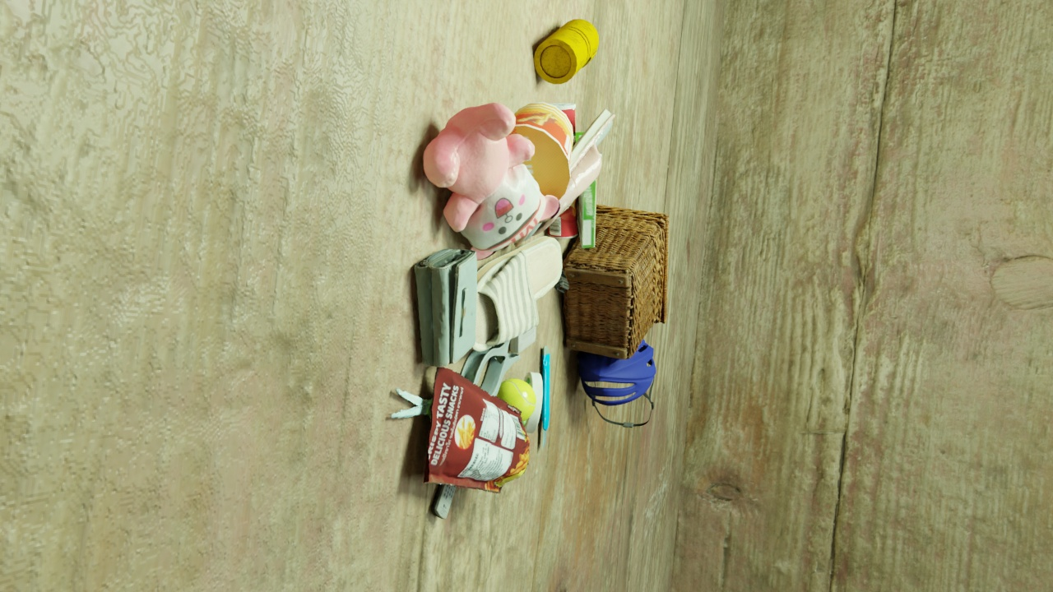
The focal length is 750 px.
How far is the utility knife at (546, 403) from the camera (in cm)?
130.9
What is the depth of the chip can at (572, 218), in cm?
123.6
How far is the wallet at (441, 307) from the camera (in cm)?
90.6
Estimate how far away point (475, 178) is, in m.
0.885
